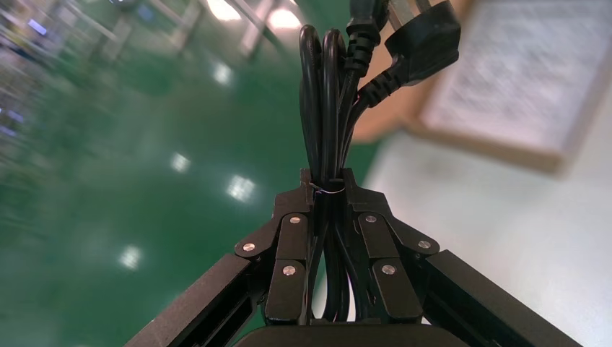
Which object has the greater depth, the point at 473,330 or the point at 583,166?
The point at 583,166
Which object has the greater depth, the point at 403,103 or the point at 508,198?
The point at 403,103
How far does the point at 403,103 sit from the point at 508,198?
Approximately 17.1 cm
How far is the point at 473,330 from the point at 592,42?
Approximately 44.9 cm
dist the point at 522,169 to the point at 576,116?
Approximately 8.1 cm
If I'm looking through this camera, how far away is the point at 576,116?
Approximately 35.2 cm
